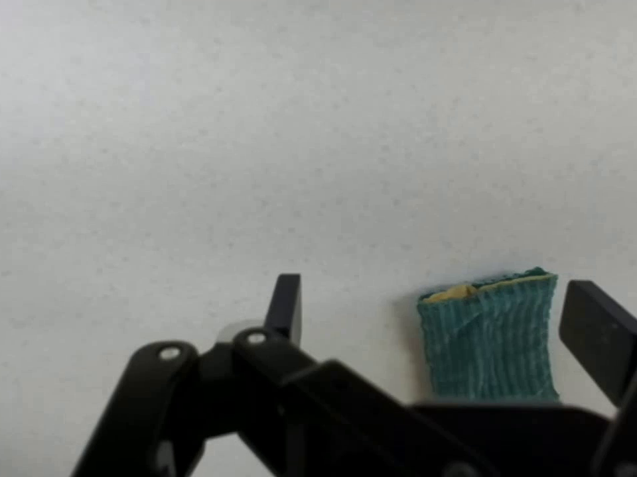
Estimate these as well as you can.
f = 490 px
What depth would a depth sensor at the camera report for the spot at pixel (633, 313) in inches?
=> 11.9 in
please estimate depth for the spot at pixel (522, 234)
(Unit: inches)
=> 11.3 in
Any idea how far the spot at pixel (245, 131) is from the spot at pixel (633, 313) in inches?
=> 10.5 in
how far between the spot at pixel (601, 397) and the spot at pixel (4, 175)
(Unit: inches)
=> 15.7 in
